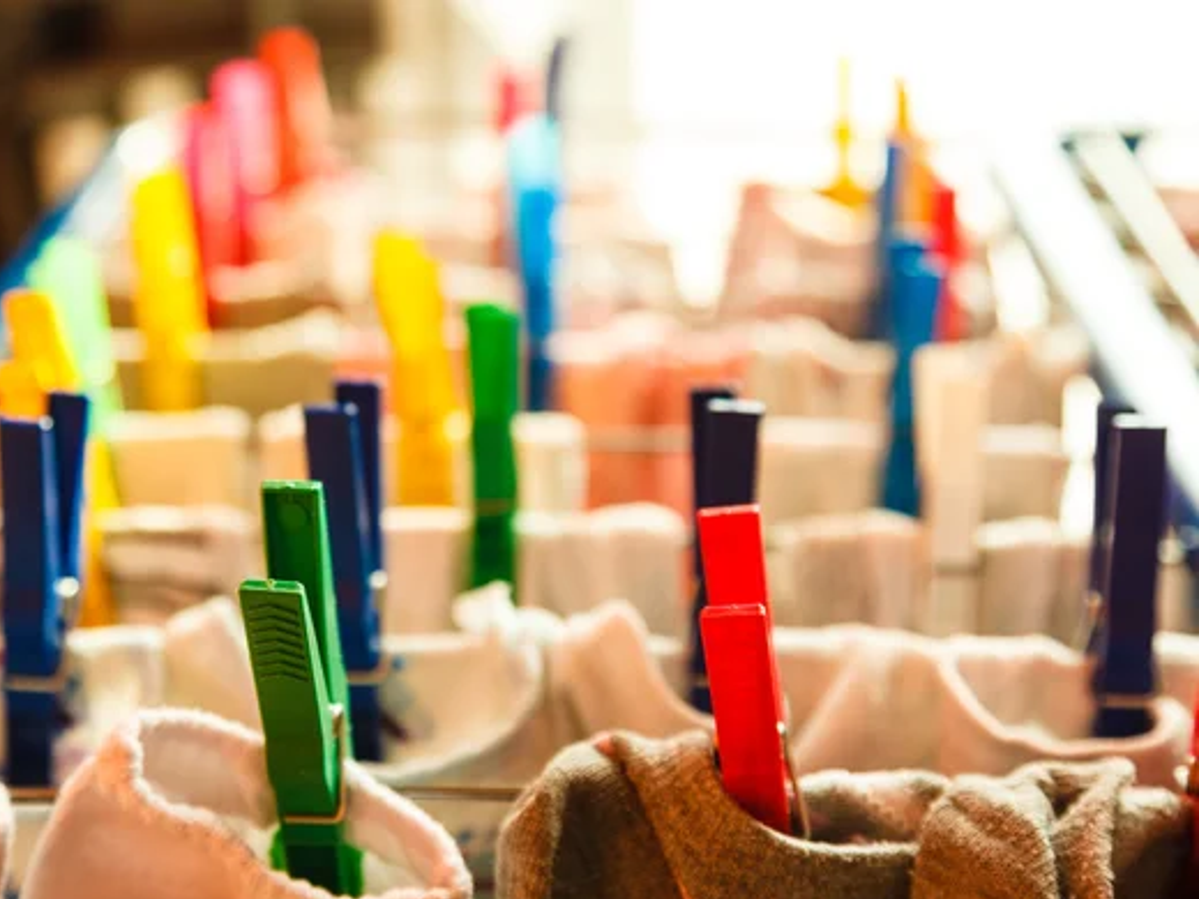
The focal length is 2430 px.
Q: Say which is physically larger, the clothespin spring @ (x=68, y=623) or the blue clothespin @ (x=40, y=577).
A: The blue clothespin.
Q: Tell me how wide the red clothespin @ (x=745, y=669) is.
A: Approx. 1.1 cm.
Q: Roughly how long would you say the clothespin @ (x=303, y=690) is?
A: Approx. 6.8 cm.
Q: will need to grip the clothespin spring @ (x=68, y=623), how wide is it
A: Approx. 1.3 cm.
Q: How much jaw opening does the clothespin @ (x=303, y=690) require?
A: Approx. 1.4 cm.
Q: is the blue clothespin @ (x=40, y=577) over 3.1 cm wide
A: No.
